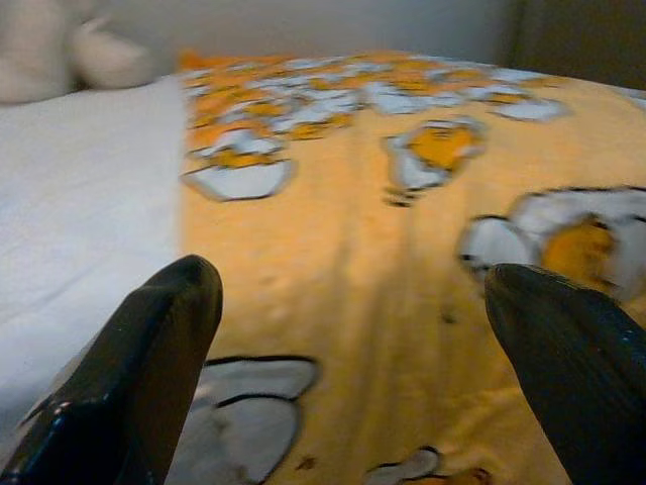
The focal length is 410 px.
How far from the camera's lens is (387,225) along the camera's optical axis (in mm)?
427

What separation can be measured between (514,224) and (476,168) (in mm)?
93

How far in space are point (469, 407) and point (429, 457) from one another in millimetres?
81

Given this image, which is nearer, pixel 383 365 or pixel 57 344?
pixel 57 344

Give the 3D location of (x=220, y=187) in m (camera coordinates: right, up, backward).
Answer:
(-0.127, 0.063, -0.510)

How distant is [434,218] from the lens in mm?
440

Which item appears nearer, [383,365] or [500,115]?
[383,365]

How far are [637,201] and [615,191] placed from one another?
30mm

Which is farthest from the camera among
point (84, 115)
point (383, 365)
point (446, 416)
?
point (84, 115)

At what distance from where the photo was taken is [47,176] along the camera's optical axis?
60.4cm

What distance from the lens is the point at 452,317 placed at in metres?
0.427

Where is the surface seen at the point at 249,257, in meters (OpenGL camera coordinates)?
(-0.071, -0.018, -0.398)

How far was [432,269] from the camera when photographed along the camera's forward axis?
42.0 centimetres

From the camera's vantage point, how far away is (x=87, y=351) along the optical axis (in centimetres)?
6.4

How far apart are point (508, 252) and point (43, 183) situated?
62.3cm

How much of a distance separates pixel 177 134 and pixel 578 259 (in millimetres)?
642

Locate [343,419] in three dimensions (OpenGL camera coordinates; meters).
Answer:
(0.021, -0.182, -0.412)

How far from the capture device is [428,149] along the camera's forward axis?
1.816 ft

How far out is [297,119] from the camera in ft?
2.361

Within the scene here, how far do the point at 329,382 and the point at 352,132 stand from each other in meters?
0.382

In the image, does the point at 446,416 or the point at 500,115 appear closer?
the point at 446,416

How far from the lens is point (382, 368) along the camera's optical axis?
1.348 feet

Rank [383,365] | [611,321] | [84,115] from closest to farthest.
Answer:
[611,321] → [383,365] → [84,115]
